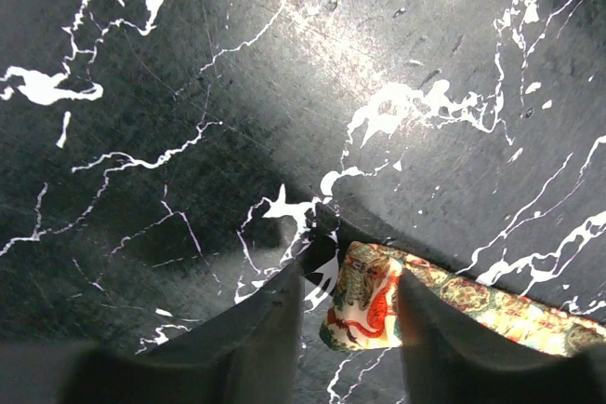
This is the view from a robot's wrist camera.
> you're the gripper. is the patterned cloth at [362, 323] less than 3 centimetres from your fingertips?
Yes
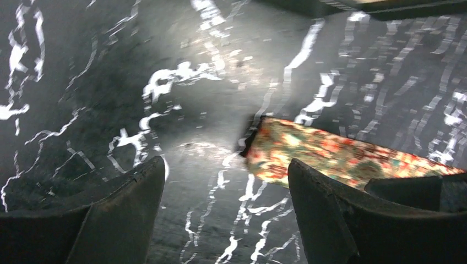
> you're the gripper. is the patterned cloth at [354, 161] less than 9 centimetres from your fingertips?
No
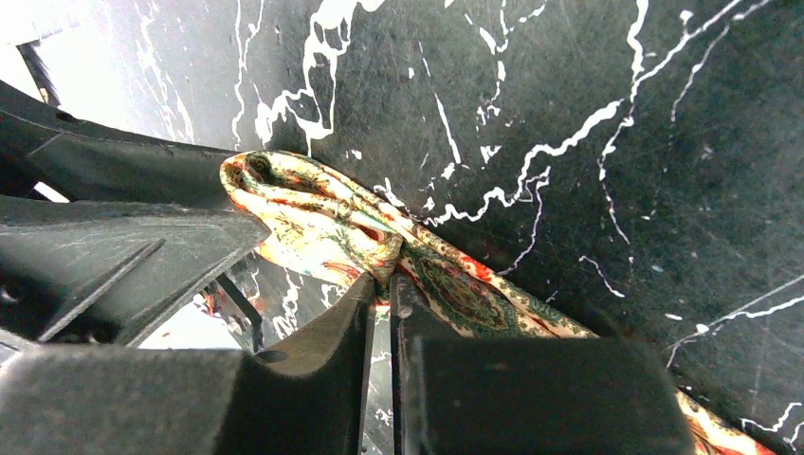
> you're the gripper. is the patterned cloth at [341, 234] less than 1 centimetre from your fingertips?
No
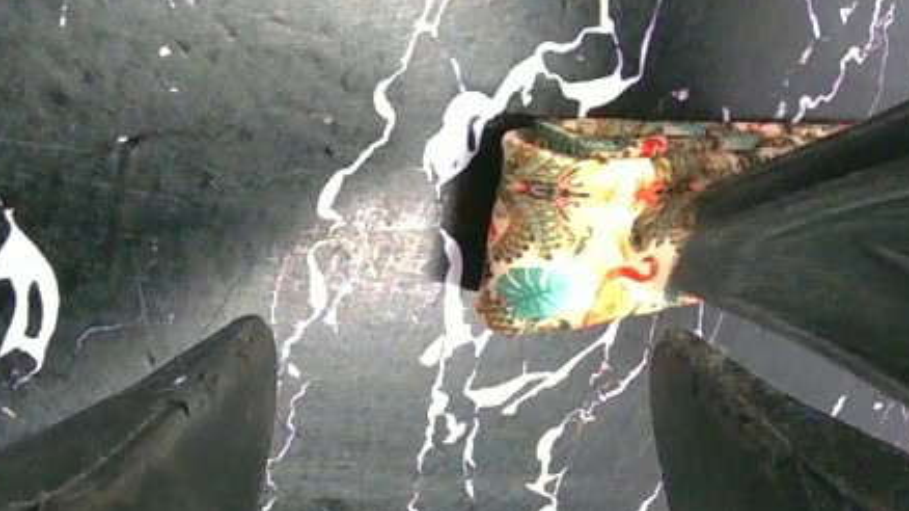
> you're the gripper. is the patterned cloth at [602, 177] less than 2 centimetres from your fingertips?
No
